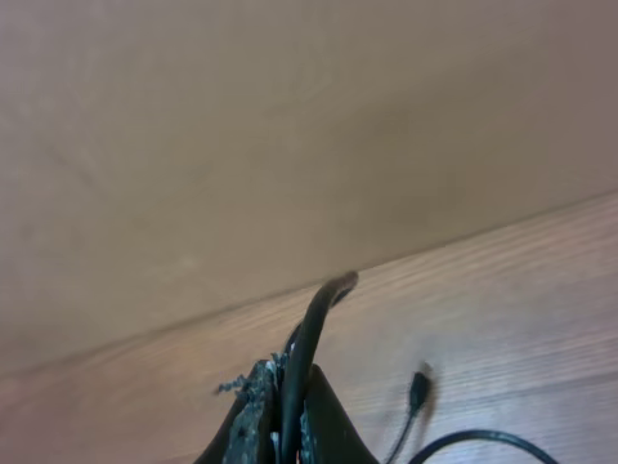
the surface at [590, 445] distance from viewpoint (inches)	14
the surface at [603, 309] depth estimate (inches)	15
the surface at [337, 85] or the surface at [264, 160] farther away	surface at [264, 160]
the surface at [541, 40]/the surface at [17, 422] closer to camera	surface at [541, 40]
